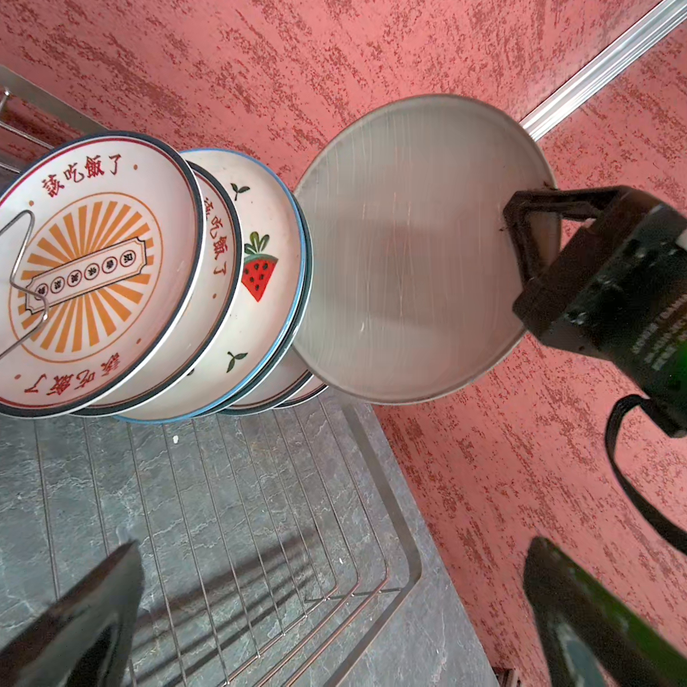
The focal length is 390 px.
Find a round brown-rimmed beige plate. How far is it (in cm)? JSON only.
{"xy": [405, 192], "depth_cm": 28.6}
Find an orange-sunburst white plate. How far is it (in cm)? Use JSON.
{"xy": [111, 194], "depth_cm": 26.2}
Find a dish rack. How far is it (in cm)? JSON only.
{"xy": [275, 592], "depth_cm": 35.0}
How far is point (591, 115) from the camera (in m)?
0.68
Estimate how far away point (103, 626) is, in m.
0.08
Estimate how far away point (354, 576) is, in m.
0.45
